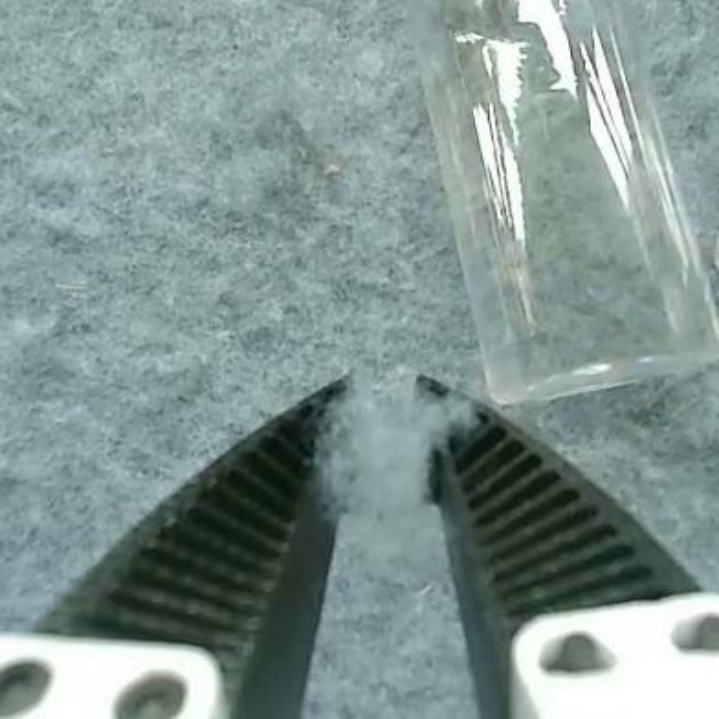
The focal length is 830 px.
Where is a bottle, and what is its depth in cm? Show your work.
Location: (578, 250)
Edges: (433, 135), (644, 89)
Span in the image = sqrt((644 - 433)**2 + (135 - 89)**2) = 216 px
Physical span ~ 4.8 cm
Depth = focal length * physical span / span in the image = 830 * 4.8 / 216 = 18.4 cm
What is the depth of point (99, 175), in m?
0.178
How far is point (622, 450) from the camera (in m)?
0.166
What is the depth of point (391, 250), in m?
0.174
